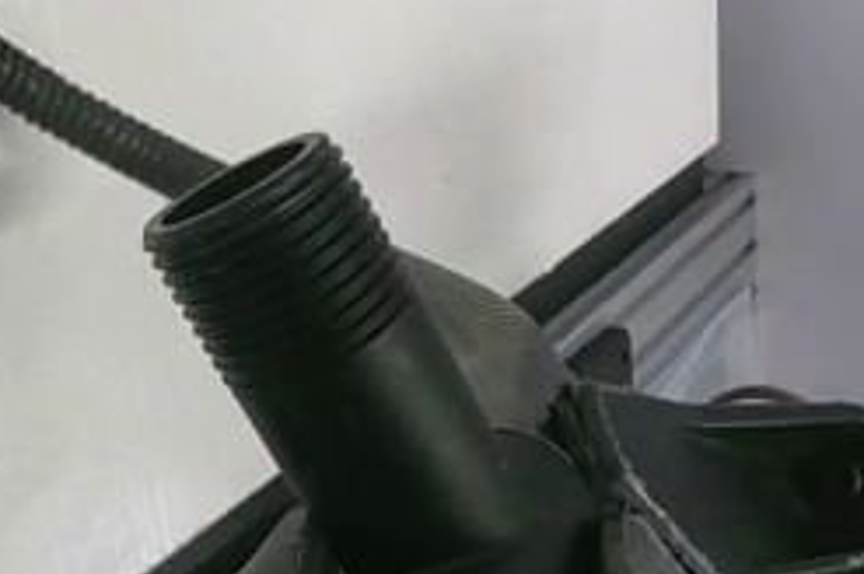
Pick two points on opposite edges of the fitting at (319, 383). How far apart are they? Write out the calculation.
Physical size ~ 2.0 cm
Edge pixels: (252, 423), (429, 318)
Apparent size = sqrt((429 - 252)**2 + (423 - 318)**2) = 206 px
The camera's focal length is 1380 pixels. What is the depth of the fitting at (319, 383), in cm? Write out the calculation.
Depth = focal length * physical size / apparent size = 1380 * 2.0 / 206 = 13.4 cm
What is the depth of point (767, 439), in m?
0.214
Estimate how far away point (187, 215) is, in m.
0.127
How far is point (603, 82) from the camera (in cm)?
63.1
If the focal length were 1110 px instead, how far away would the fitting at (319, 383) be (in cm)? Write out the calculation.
Depth = focal length * physical size / apparent size = 1110 * 2.0 / 206 = 10.8 cm
